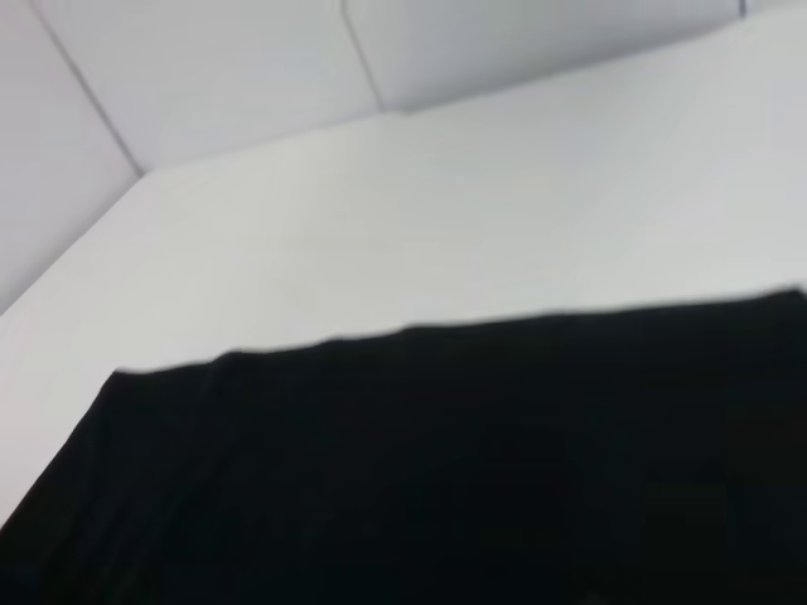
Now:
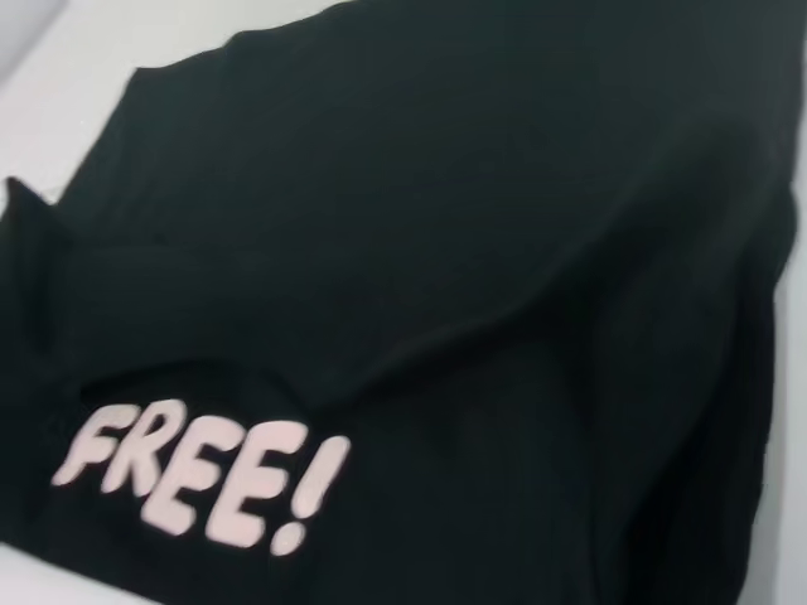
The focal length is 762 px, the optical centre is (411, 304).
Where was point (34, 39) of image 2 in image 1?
out of view
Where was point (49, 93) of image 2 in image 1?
out of view
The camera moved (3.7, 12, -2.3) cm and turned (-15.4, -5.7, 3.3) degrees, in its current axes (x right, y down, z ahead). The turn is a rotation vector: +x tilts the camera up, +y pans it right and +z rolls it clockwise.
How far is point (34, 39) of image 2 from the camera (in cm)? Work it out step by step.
Same point in image 1: out of view, so can't triangulate
Depth by eye ≈ 91.4 cm
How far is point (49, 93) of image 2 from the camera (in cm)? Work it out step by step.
Same point in image 1: out of view, so can't triangulate
Depth by eye ≈ 78.3 cm
